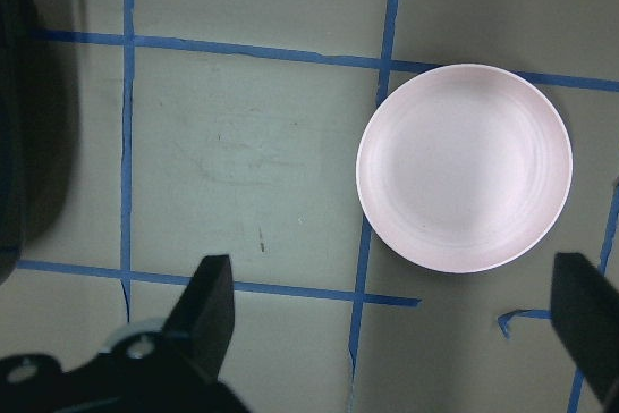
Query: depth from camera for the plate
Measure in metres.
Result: 0.504
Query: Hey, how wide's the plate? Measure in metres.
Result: 0.196
